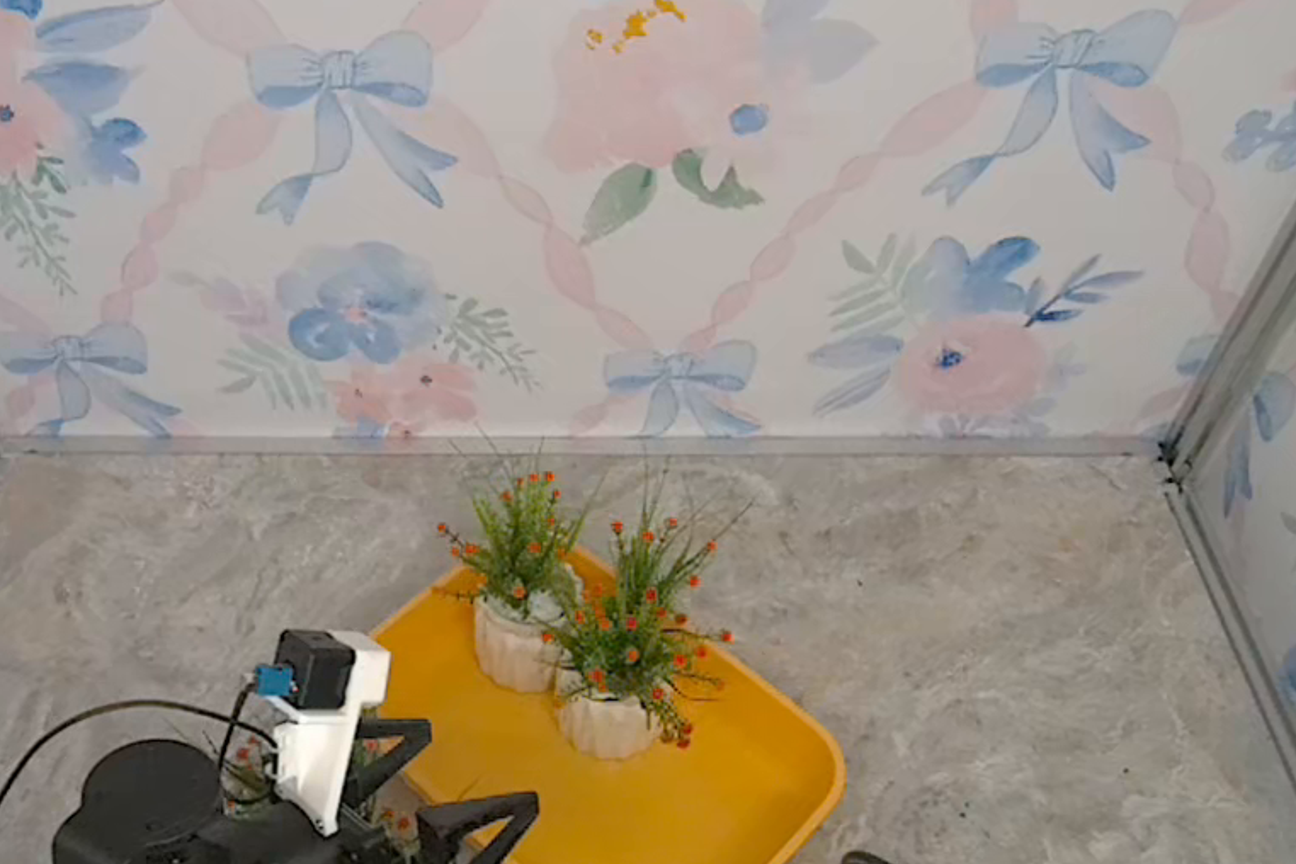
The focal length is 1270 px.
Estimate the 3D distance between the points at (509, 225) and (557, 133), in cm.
9.4
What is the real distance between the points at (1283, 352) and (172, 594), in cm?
100.8
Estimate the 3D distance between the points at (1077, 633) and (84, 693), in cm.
84.6
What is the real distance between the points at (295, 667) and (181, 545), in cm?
61.1
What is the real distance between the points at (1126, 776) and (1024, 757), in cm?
7.9
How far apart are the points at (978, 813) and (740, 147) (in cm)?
56.1
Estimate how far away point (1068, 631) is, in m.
1.102
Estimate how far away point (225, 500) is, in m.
1.186
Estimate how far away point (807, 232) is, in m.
1.083
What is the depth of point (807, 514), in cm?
118.1
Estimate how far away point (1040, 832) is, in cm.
97.2
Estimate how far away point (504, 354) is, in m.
1.183
